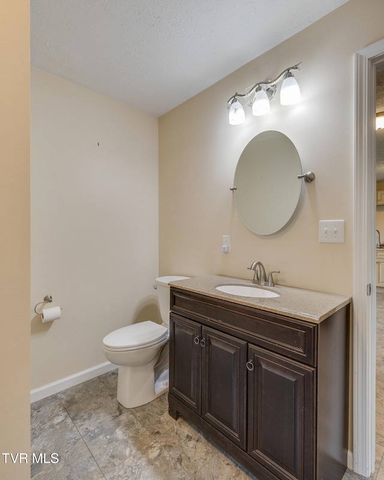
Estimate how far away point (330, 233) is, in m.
1.305
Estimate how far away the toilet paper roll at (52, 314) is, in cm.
173.9
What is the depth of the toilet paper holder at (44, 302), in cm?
178.1
